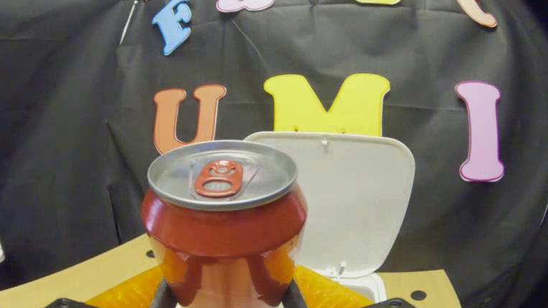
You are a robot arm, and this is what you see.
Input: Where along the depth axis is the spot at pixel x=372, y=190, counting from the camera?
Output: The spot at pixel x=372, y=190 sits about 21.6 centimetres away.
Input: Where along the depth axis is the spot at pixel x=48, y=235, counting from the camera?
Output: The spot at pixel x=48, y=235 sits about 58.9 centimetres away.
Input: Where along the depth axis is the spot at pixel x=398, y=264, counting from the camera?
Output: The spot at pixel x=398, y=264 sits about 55.4 centimetres away.
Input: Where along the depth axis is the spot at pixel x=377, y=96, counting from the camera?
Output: The spot at pixel x=377, y=96 sits about 55.7 centimetres away.
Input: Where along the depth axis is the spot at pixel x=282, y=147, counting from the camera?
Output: The spot at pixel x=282, y=147 sits about 22.7 centimetres away.
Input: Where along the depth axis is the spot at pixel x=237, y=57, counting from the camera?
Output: The spot at pixel x=237, y=57 sits about 70.1 centimetres away.
